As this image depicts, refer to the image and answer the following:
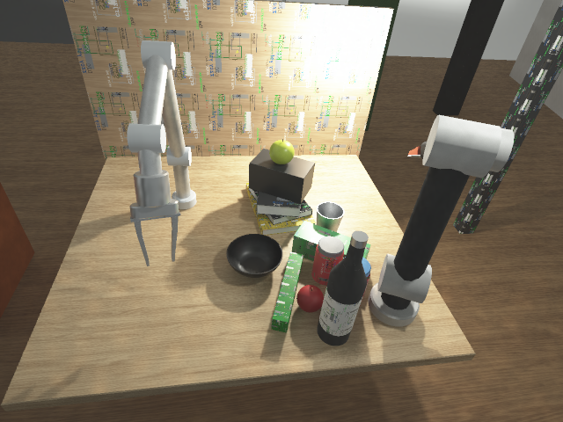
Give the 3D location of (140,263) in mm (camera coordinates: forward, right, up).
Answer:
(966, -375, -139)

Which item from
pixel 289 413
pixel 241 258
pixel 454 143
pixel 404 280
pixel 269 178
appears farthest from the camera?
pixel 289 413

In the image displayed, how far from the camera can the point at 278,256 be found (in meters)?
0.981

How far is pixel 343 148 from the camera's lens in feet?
4.873

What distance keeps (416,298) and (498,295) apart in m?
1.283

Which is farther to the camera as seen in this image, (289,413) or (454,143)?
(289,413)

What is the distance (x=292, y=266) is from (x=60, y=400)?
558 millimetres

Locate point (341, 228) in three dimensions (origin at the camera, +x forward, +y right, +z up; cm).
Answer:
(114.0, 18.9, -5.4)

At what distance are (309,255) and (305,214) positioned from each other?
164mm

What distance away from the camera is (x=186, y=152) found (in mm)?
1047

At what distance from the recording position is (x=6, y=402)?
2.224 ft

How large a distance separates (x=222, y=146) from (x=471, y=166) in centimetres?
97.9

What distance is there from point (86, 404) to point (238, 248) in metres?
0.853

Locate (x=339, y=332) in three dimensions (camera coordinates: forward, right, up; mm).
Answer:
(786, 124, -263)

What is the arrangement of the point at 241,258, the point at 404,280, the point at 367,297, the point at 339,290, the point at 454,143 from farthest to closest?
the point at 241,258
the point at 367,297
the point at 404,280
the point at 339,290
the point at 454,143

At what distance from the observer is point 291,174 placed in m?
1.043

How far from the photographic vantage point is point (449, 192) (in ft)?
2.152

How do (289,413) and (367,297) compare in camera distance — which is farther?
(289,413)

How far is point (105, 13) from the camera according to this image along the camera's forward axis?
3.519 feet

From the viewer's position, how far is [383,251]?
3.511ft

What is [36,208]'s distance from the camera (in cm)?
205.8

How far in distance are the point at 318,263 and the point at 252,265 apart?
0.599 ft
